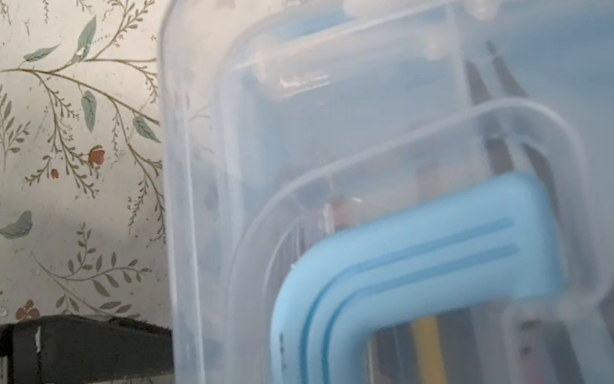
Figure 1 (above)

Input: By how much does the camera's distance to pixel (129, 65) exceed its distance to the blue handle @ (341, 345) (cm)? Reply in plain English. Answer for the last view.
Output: From the camera, pixel (129, 65) is more distant than the blue handle @ (341, 345) by 17.4cm.
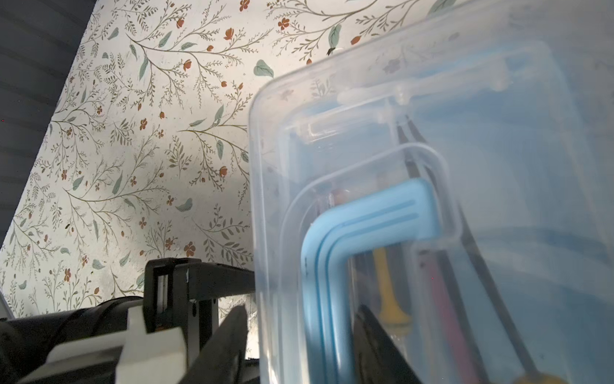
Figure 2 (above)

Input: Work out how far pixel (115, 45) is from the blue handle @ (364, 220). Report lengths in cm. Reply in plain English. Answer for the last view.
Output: The actual distance between pixel (115, 45) and the blue handle @ (364, 220) is close to 53.7cm.
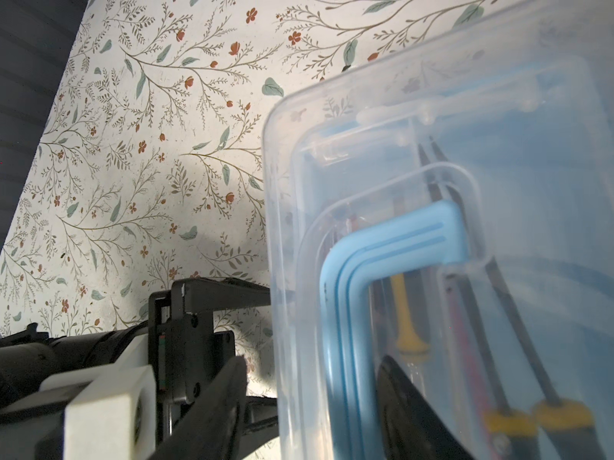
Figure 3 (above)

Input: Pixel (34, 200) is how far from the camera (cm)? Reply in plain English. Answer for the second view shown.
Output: From the look of it, pixel (34, 200) is 44.9cm from the camera.
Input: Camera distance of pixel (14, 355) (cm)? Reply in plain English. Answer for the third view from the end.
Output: Pixel (14, 355) appears at a camera distance of 15.4cm.
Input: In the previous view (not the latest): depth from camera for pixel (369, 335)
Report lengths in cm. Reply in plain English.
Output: From where the picture was taken, pixel (369, 335) is about 8.2cm away.
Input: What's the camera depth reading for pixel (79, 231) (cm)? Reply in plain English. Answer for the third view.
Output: Pixel (79, 231) has a depth from the camera of 39.3cm.
